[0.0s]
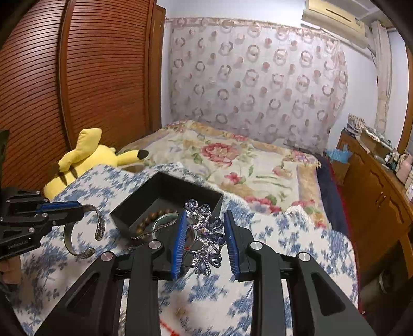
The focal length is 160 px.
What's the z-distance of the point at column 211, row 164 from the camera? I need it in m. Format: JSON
{"result_m": 0.948}

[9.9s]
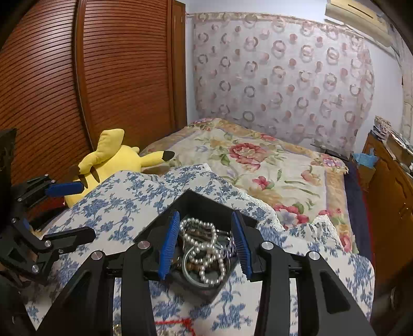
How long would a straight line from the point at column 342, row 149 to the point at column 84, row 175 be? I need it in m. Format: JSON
{"result_m": 2.360}

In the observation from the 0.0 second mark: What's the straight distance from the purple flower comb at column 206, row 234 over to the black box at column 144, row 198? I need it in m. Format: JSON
{"result_m": 0.185}

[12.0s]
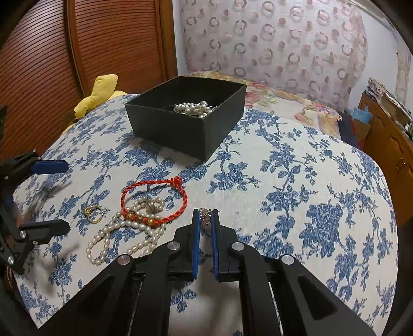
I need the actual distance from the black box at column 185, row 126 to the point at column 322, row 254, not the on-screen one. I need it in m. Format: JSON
{"result_m": 0.185}

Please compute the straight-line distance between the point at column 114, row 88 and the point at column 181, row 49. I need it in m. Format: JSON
{"result_m": 1.779}

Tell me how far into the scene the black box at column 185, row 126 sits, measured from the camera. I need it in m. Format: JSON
{"result_m": 0.160}

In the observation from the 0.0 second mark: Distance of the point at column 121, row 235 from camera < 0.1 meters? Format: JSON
{"result": false}

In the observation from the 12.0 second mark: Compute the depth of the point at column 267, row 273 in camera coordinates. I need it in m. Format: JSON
{"result_m": 0.063}

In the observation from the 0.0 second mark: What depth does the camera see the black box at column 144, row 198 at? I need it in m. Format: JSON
{"result_m": 0.264}

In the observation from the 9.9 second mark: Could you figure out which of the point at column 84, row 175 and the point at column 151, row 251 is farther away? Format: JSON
{"result": "point at column 84, row 175"}

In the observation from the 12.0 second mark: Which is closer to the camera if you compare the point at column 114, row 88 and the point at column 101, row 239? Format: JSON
{"result": "point at column 101, row 239"}

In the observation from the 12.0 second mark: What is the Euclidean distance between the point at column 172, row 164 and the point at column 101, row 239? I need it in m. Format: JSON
{"result_m": 0.115}

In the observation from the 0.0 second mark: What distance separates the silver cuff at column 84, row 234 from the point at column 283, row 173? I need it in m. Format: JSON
{"result_m": 1.017}

